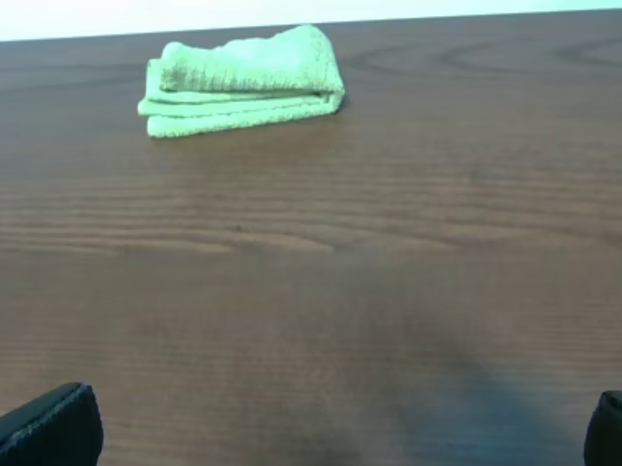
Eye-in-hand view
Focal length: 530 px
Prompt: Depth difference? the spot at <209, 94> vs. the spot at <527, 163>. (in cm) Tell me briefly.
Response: Just about 6.4 cm.

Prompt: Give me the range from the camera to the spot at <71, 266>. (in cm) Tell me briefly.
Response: Around 33.8 cm.

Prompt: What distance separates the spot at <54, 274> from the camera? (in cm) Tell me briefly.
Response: About 33.3 cm.

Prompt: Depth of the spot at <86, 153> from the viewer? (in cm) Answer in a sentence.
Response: The depth is 43.2 cm.

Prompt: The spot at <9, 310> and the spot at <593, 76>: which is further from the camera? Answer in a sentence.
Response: The farther one is the spot at <593, 76>.

